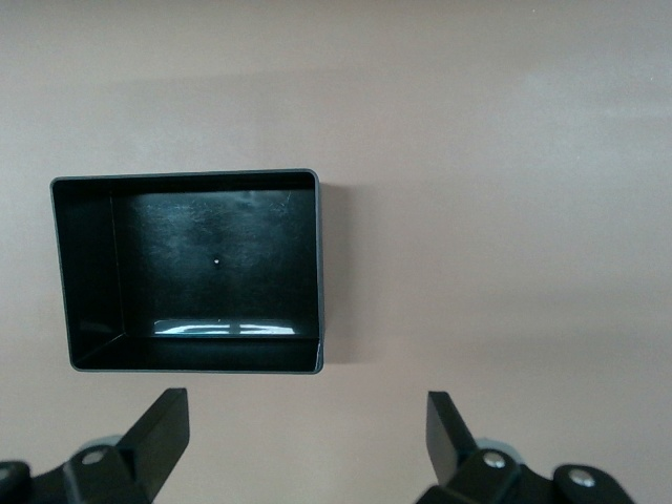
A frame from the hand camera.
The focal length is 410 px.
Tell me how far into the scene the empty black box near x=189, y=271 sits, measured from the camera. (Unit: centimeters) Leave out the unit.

58.9

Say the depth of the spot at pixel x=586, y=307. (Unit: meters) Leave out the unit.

0.555

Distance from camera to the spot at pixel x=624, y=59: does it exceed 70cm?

No.

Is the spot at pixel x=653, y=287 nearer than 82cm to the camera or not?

Yes.

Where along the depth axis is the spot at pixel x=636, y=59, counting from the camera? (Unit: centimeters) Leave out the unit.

51.0

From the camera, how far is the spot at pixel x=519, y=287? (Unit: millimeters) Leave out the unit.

557

